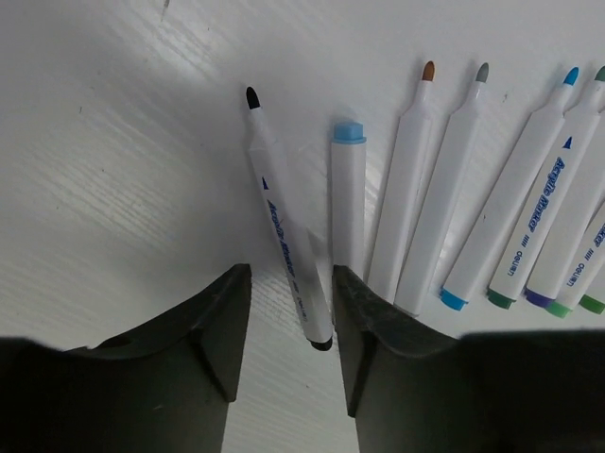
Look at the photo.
Q1. How far should I advance the hand so its fingertips are level with the white pen at x=279, y=217? Tell me briefly.
A1. The white pen at x=279, y=217: 1.2 centimeters.

Q2. Please report the left/right offset of the white pen at x=279, y=217 from the gripper. Tell me briefly.
A2. 0.4 centimeters left or so.

